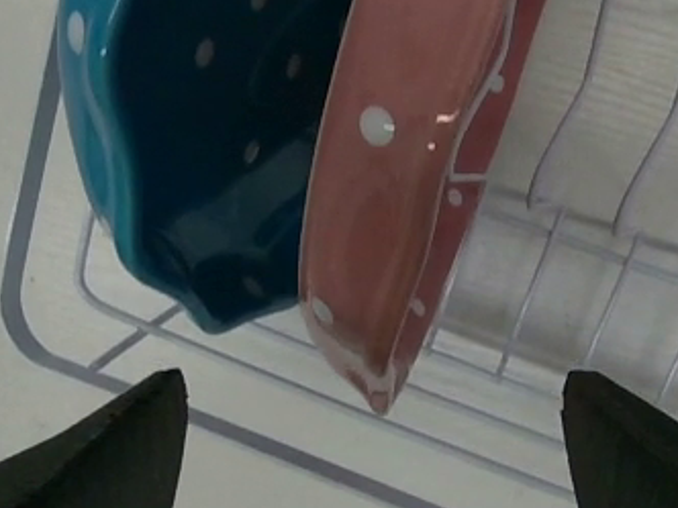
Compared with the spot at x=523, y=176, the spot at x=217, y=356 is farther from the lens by 5.0 cm.
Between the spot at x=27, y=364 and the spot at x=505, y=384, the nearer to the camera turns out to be the spot at x=505, y=384.
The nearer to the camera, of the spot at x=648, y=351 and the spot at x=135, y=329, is the spot at x=648, y=351.
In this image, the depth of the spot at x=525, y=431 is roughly 33.7 cm.
